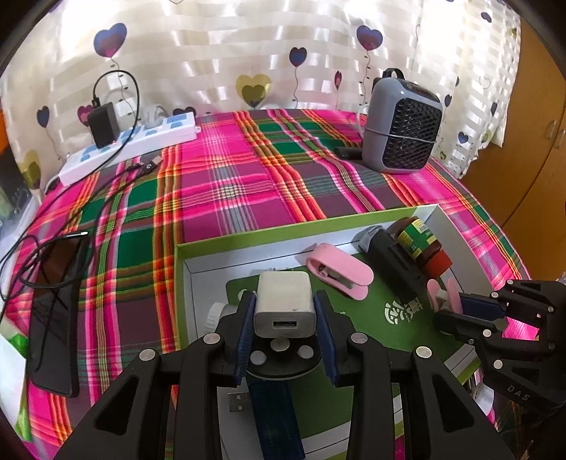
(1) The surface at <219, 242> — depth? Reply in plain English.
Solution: 13.6 cm from the camera.
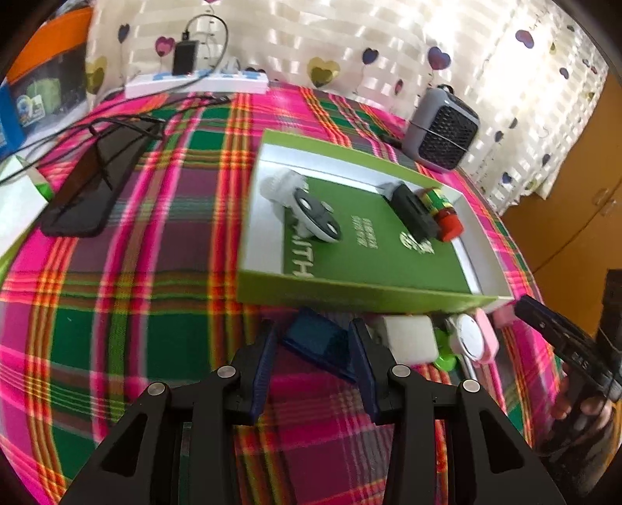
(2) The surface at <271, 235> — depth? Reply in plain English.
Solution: 16.2 cm from the camera.
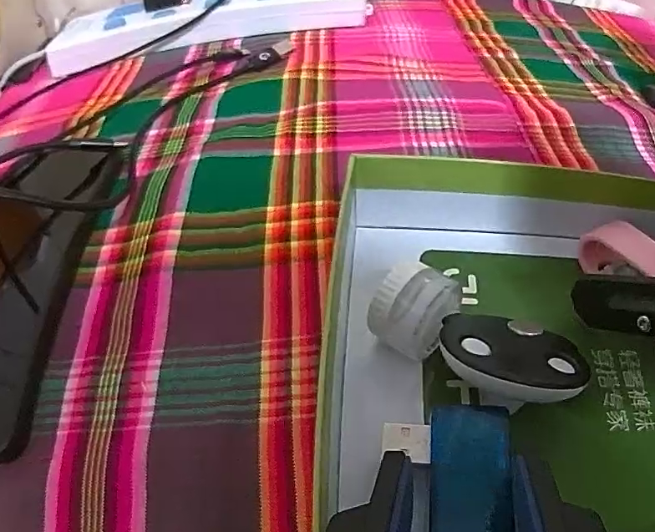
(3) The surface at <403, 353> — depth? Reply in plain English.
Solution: 15.4 cm from the camera.
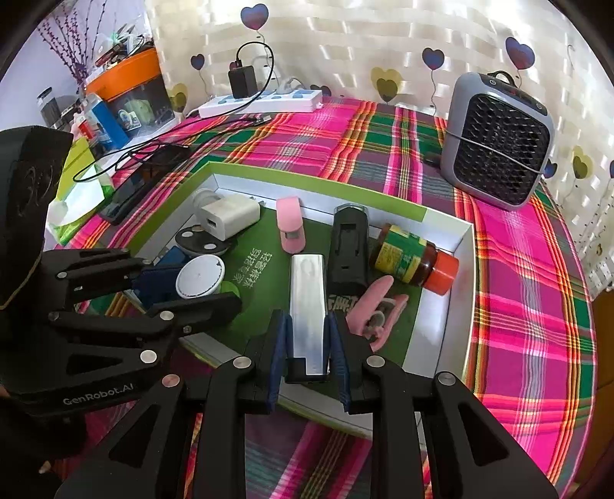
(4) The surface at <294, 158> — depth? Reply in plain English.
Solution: 25.7 cm from the camera.
